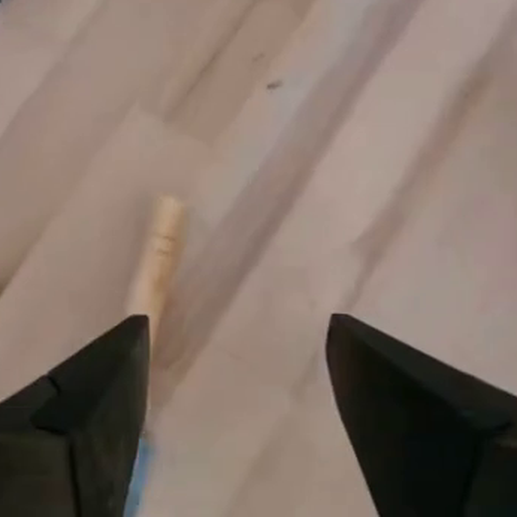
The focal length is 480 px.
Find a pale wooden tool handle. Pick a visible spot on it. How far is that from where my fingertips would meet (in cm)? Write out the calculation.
Where the fingertips would meet: pixel (235, 333), depth ≈ 10.9 cm
Pale wooden tool handle: pixel (162, 247), depth ≈ 22.6 cm
Ahead = object depth − fingertip depth = 22.6 − 10.9 = 11.7 cm
Right of the fingertips ≈ -2.3 cm
Down from the fingertips ≈ -2.0 cm
Distance = √(ahead² + right² + down²) = √(11.7² + (-2.3)² + (-2.0)²) = 12.1 cm
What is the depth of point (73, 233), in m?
0.236
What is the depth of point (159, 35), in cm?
24.7
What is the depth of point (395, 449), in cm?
7.7
